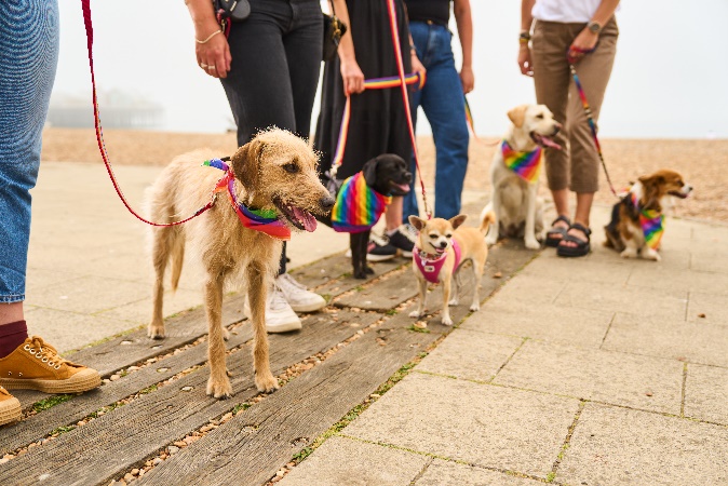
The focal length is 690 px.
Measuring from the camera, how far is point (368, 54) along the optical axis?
509 cm

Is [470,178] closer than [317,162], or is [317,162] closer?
[317,162]

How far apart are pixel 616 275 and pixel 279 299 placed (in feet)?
9.27

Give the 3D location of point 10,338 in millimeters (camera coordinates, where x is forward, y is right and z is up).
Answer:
(2871, -1479, -400)

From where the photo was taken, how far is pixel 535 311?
170 inches

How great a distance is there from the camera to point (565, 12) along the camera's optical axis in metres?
5.86

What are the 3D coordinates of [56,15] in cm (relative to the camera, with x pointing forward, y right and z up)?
(273, -122, 90)

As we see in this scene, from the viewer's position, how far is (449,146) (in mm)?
5758

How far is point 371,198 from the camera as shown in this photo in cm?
486

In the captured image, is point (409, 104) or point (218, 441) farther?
point (409, 104)

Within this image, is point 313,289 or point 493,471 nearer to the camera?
point 493,471

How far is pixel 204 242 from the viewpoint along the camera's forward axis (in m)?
2.97

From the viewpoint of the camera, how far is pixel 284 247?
4.19 meters

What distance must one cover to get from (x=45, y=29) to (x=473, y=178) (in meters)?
11.3

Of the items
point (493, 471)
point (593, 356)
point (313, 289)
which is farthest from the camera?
point (313, 289)

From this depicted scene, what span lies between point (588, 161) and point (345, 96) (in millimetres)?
2340

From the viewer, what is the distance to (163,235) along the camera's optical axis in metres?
3.66

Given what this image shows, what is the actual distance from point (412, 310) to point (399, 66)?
1759 mm

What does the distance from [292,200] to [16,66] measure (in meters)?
1.14

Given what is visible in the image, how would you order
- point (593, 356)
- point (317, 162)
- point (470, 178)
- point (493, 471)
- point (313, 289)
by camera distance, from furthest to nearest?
1. point (470, 178)
2. point (313, 289)
3. point (593, 356)
4. point (317, 162)
5. point (493, 471)

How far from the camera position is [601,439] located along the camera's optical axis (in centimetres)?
255

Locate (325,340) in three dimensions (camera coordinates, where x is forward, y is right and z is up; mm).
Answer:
(3681, -206, -524)

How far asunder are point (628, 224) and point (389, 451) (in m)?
4.28
